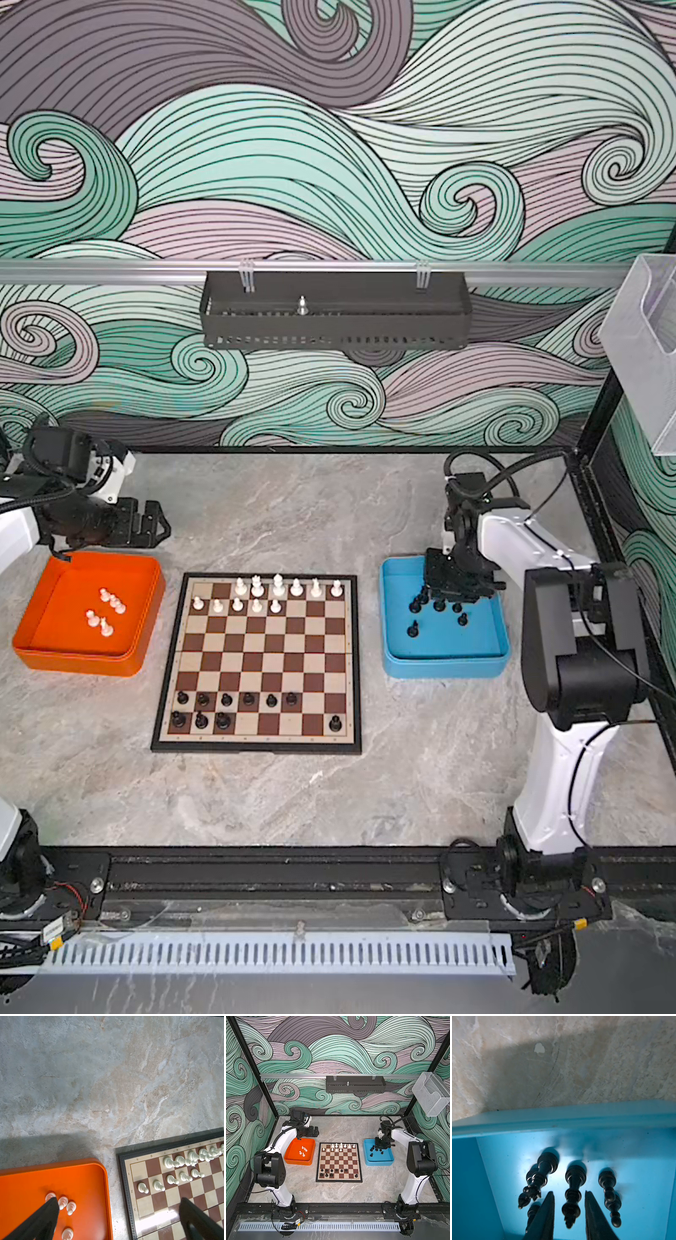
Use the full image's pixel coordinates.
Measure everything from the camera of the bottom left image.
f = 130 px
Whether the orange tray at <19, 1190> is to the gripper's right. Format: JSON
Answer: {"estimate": false}
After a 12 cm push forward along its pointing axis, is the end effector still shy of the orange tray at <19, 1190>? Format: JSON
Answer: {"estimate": false}
